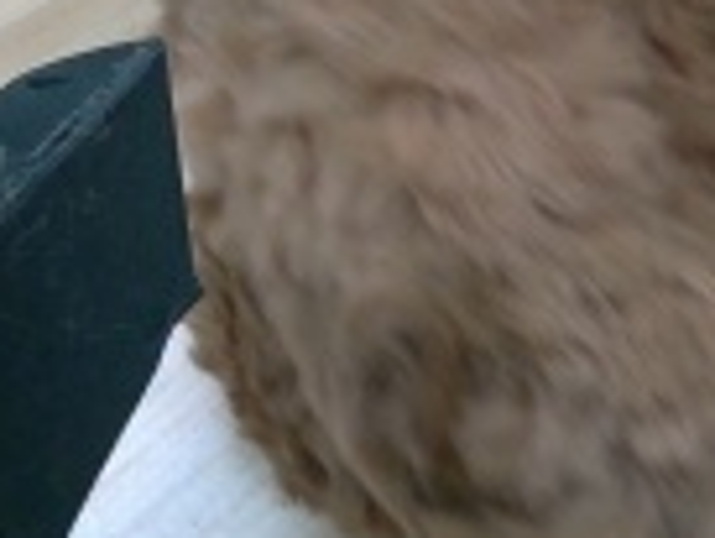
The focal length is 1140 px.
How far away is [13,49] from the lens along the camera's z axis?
1.068 ft

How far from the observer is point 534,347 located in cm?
13.6

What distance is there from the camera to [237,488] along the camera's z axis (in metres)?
0.250

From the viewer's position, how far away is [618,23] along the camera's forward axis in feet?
0.477

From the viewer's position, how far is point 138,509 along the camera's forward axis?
0.250 m

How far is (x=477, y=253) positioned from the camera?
13.7cm

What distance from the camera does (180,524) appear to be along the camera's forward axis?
0.248 meters
